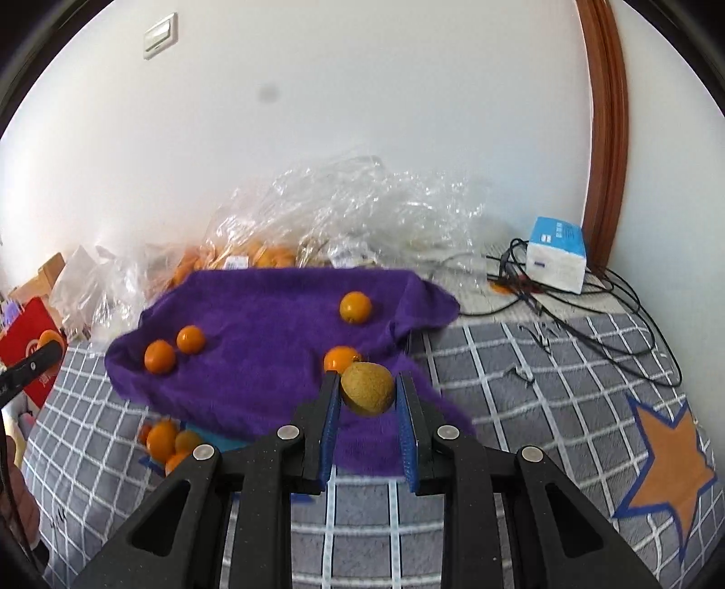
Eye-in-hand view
1. Distance from camera to the spot at (416, 256): does it exceed 300 mm?
Yep.
2. What's the range from the camera to the spot at (358, 238) (millimetres)? A rough figure will do.
About 362 mm.
3. How far back from the lens is the spot at (517, 229) (millimetres)? A rough figure will do.
About 442 mm.
4. Find the real distance, not the image one, between the spot at (566, 461) and the spot at (416, 256). Use millimetres. A rough figure will do.
About 304 mm.
5. Tell me: the spot at (480, 328) or the spot at (566, 461), which is nearer the camera?
The spot at (566, 461).
